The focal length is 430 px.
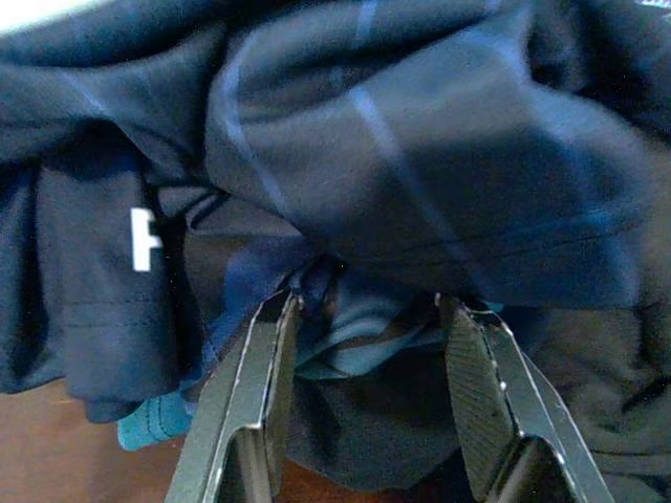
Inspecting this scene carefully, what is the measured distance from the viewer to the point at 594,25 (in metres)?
0.086

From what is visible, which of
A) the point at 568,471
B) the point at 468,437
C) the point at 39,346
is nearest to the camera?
the point at 568,471

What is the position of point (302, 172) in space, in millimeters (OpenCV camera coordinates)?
(-7, -15, 80)

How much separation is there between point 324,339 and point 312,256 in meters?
0.023

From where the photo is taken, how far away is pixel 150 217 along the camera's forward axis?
11.4 cm

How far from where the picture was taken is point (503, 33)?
74 mm

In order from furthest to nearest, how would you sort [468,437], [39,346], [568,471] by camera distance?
[39,346], [468,437], [568,471]

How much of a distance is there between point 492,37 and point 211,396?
0.256 ft

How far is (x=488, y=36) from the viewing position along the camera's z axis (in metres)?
0.074

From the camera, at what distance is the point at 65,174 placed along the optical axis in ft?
0.356

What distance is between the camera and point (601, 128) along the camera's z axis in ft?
0.224

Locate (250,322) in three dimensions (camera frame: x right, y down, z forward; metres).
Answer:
(-0.018, 0.015, 0.088)

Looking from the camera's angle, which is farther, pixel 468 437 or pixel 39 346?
pixel 39 346

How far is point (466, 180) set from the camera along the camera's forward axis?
0.072m

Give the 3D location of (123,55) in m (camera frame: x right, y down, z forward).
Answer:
(-0.041, -0.038, 0.082)

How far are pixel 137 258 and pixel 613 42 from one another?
122 mm

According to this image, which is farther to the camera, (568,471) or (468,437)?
(468,437)

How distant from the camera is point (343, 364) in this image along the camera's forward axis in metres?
0.121

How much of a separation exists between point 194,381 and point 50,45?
9.5cm

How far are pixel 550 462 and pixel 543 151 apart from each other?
47mm

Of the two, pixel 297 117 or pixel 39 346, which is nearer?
pixel 297 117

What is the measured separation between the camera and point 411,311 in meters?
0.118

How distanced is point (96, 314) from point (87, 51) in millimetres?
64
